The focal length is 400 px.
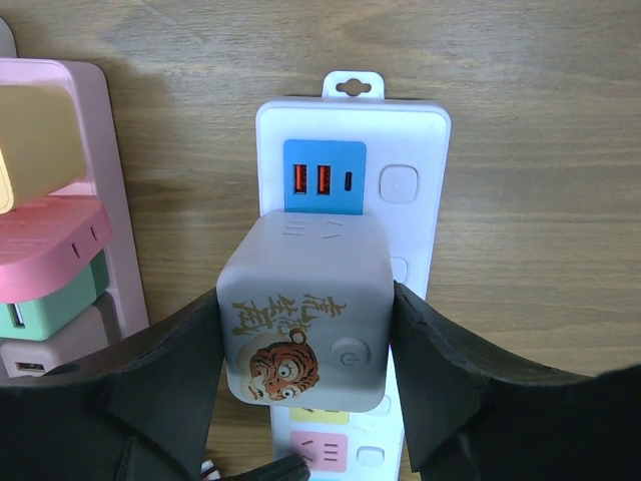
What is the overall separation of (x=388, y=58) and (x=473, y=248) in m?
0.10

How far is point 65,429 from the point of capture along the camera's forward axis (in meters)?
0.06

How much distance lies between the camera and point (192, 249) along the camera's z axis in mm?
218

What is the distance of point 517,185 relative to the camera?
0.19m

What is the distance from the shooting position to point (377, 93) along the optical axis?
17.2cm

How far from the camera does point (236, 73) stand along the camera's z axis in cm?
17.7

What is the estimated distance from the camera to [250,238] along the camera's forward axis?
0.14m

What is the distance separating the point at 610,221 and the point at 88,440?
224 mm

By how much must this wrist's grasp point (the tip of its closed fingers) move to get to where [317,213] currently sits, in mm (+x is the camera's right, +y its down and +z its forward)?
(3, -32, 18)

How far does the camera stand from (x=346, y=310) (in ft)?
0.40

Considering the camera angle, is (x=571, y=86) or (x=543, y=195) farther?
(x=543, y=195)

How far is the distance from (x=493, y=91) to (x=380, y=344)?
121mm

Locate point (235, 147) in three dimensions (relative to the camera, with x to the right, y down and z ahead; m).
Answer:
(-0.042, -0.046, 0.191)

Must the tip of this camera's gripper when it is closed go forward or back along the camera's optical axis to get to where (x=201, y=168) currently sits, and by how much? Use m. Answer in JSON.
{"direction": "forward", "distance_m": 0.048}

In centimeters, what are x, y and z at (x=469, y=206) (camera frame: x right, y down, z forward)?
(7.2, -1.8, 19.4)

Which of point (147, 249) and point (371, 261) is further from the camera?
point (147, 249)

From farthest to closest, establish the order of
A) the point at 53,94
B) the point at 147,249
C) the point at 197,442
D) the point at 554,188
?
the point at 147,249, the point at 554,188, the point at 53,94, the point at 197,442

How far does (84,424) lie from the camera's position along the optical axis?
5.9cm

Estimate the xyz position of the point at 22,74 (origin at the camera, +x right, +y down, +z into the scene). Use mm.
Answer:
(-120, -67, 156)

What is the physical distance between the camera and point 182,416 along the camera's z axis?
0.322 ft

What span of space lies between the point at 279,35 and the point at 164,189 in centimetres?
9.5

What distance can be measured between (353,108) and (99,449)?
13.1cm

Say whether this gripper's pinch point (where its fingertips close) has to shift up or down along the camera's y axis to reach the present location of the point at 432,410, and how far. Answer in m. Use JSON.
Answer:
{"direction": "down", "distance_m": 0.019}

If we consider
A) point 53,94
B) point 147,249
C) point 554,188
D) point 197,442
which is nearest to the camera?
point 197,442

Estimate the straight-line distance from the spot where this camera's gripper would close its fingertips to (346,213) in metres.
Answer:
0.04

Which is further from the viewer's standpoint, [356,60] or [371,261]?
[356,60]

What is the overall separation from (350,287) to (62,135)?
0.423ft
